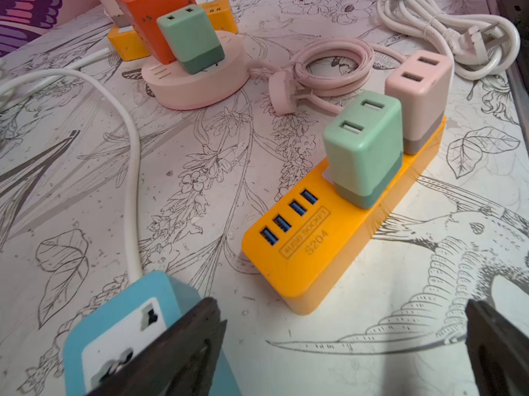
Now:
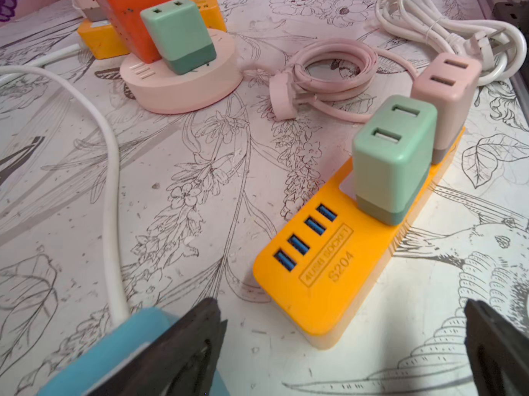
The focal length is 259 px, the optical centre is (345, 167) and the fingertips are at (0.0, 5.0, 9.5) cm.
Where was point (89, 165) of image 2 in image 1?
[115, 155]
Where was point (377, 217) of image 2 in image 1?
[352, 201]
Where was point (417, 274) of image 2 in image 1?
[392, 255]
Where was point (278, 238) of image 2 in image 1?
[265, 218]
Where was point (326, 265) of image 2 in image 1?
[303, 241]
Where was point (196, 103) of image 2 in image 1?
[206, 99]
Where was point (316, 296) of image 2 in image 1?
[293, 266]
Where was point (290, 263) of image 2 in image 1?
[273, 238]
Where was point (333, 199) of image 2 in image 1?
[315, 185]
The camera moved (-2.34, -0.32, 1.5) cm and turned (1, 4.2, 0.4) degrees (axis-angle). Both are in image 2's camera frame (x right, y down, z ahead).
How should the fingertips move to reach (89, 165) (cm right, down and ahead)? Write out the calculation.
In image 1: (115, 155)
Lens distortion: small
Without the rotation = (115, 155) rotated by (-1, -4.2, -0.4) degrees = (79, 161)
Disparity in x = 79 - 89 = -10 px
Pixels from centre = 79 - 345 = -266 px
Depth = (focal length * move right - pixels from centre * move ahead) / disparity = (259 * (-2.34) - (-266) * 1.5) / (-10) = (-606.06 - (-399)) / (-10) = -207.06 / (-10) = 20.7 cm
Right of the camera = (x - centre x) * depth / focal length = (89 - 345) * 20.7 / 259 = -20.5 cm
Down from the camera = (y - centre y) * depth / focal length = (165 - 167) * 20.7 / 259 = -0.2 cm
From the fingertips = (right, down, depth) - fingertips = (-20.5, -0.2, 20.7) - (0.0, 5.0, 9.5) = (-20.5, -5.2, 11.2) cm
Between the fingers? no
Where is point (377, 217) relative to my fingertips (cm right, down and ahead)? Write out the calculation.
In image 1: (352, 201)
Lens distortion: small
Without the rotation = (352, 201) rotated by (-1, -4.2, -0.4) degrees = (333, 206)
Disparity in x = 333 - 377 = -44 px
Pixels from centre = 333 - 345 = -12 px
Depth = (focal length * move right - pixels from centre * move ahead) / disparity = (259 * (-2.34) - (-12) * 1.5) / (-44) = (-606.06 - (-18)) / (-44) = -588.06 / (-44) = 13.4 cm
Right of the camera = (x - centre x) * depth / focal length = (377 - 345) * 13.4 / 259 = 1.7 cm
Down from the camera = (y - centre y) * depth / focal length = (217 - 167) * 13.4 / 259 = 2.6 cm
From the fingertips = (right, down, depth) - fingertips = (1.7, 2.6, 13.4) - (0.0, 5.0, 9.5) = (1.7, -2.4, 3.9) cm
Between the fingers? no
